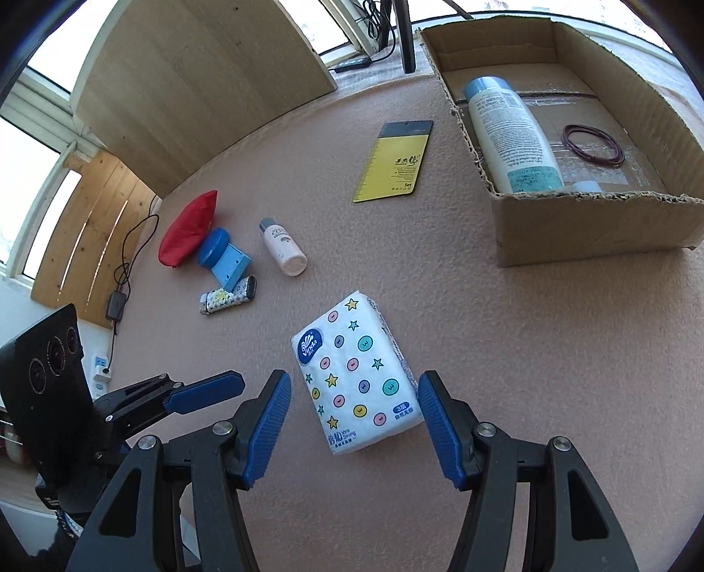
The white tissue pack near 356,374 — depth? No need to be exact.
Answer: The camera's distance to the white tissue pack near 356,374 comes out to 13 cm.
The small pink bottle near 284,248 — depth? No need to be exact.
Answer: The camera's distance to the small pink bottle near 284,248 comes out to 20 cm.
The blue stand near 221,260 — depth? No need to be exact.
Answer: The camera's distance to the blue stand near 221,260 comes out to 27 cm.
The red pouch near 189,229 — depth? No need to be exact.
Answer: The camera's distance to the red pouch near 189,229 comes out to 28 cm.
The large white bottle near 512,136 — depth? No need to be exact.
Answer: The camera's distance to the large white bottle near 512,136 comes out to 12 cm.
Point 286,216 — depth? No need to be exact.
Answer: The camera's distance to point 286,216 comes out to 24 cm.
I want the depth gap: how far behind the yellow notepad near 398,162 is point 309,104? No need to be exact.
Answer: In this image, point 309,104 is behind the yellow notepad near 398,162 by roughly 12 cm.
